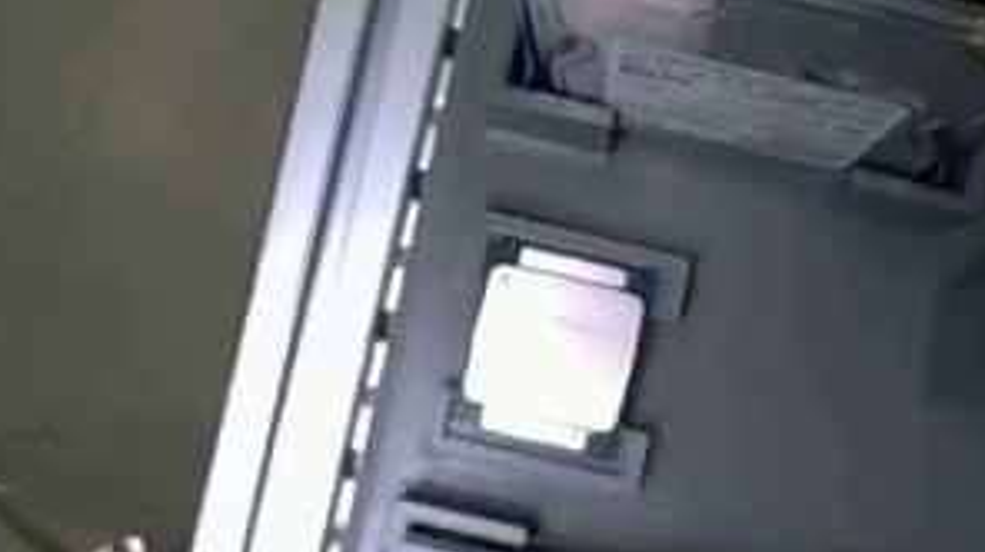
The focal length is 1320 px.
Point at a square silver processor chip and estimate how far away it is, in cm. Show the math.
Location: (560, 324)
Opposite edges: (532, 441), (575, 256)
Apparent span = sqrt((575 - 532)**2 + (441 - 256)**2) = 190 px
Physical span ~ 5.0 cm
Depth = focal length * physical span / apparent span = 1320 * 5.0 / 190 = 34.7 cm
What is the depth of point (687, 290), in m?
0.355
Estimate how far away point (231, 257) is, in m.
1.231
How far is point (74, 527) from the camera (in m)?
1.237
